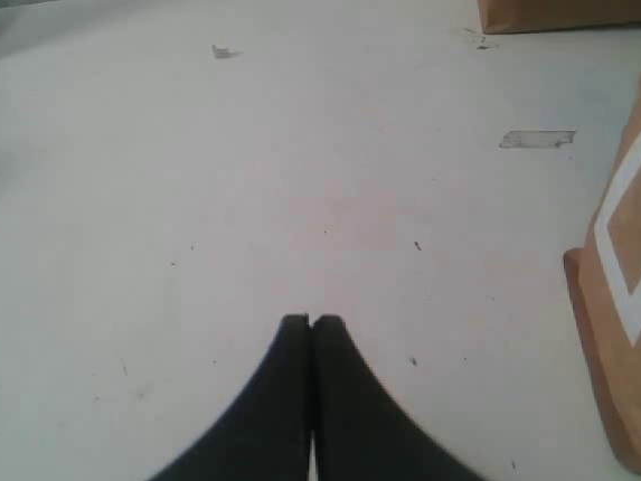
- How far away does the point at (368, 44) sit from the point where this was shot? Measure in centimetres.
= 51.5
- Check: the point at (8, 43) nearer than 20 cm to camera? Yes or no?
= no
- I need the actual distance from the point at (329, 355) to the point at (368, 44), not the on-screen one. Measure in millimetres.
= 468
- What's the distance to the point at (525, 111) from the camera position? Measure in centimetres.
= 41.9
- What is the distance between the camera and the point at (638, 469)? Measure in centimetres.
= 22.4
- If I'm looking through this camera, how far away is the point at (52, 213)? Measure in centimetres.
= 35.9
